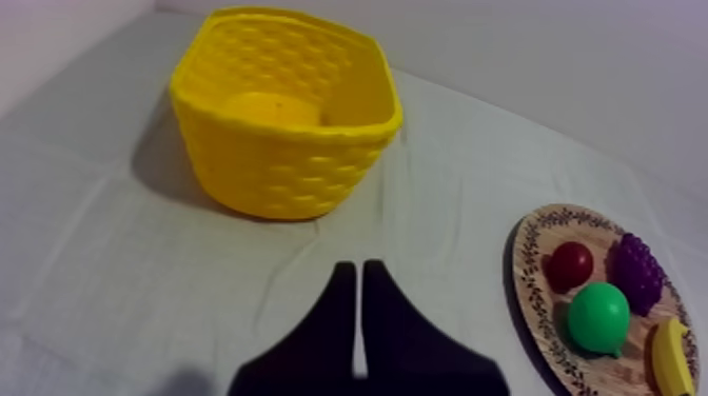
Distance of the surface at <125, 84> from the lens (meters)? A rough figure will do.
0.50 m
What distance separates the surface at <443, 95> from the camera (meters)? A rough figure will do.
0.68 m
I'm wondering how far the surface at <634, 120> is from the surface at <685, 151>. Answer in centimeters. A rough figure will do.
17 cm
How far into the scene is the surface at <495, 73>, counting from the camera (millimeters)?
662 mm
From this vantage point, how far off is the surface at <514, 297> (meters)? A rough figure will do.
0.38 m
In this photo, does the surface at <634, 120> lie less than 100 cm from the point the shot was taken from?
Yes
